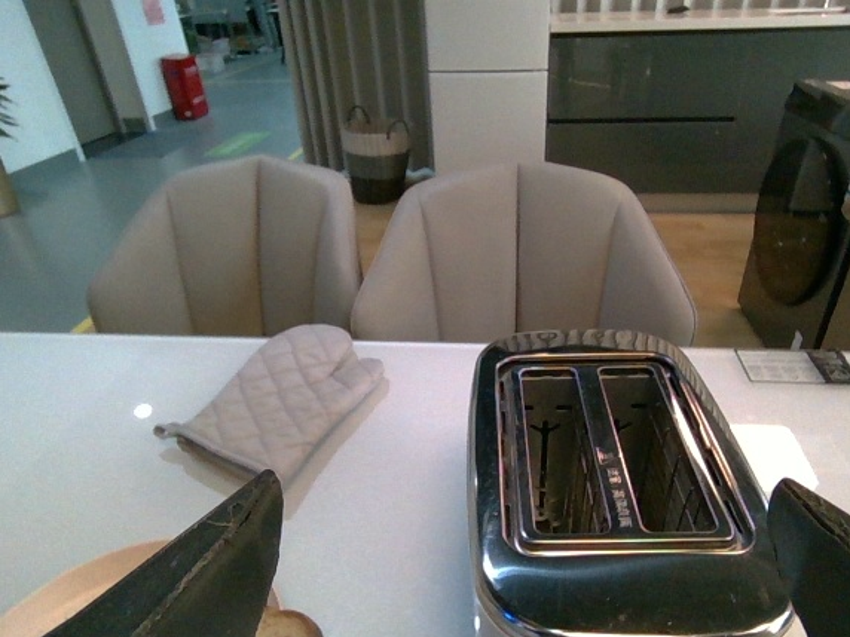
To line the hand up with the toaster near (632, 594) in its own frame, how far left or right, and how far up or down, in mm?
The gripper should go 60mm to the right and 145mm down.
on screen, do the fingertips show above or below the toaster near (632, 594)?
In the picture, the fingertips are above the toaster near (632, 594).
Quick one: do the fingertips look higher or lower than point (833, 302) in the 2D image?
In the 2D image, the fingertips appear lower than point (833, 302).
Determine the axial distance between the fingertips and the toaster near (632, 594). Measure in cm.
Still 9.5cm.
